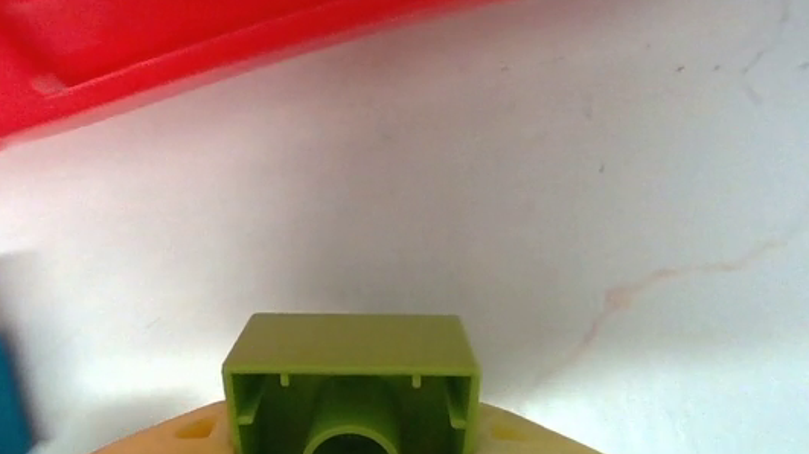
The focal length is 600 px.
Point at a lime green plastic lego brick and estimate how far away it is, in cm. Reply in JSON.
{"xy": [354, 407], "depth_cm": 7.6}
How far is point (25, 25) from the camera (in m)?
0.07
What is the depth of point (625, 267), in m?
0.11
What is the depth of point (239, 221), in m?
0.12
